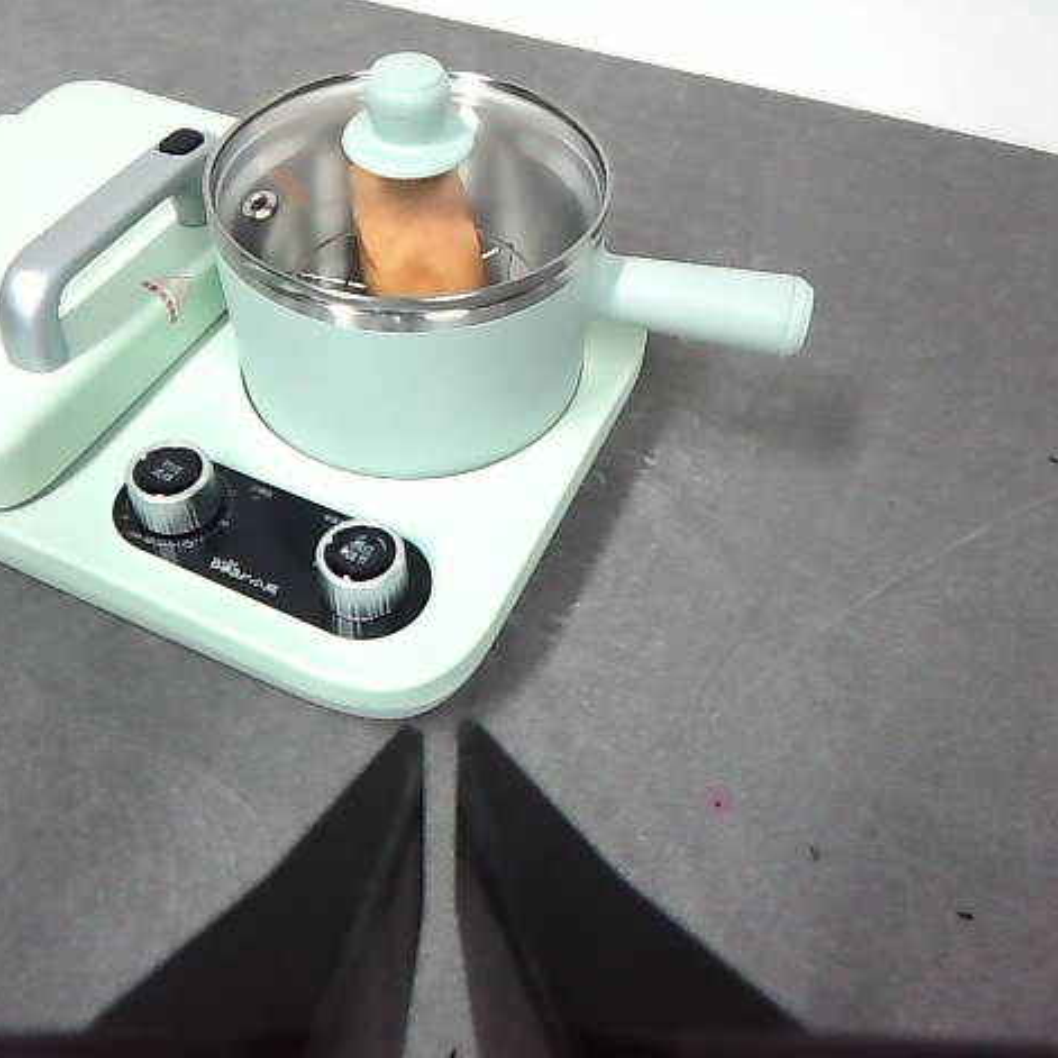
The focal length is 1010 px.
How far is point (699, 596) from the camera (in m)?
0.446
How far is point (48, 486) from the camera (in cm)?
40.8
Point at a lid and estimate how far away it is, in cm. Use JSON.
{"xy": [405, 115], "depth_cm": 35.9}
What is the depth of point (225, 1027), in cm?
6.7
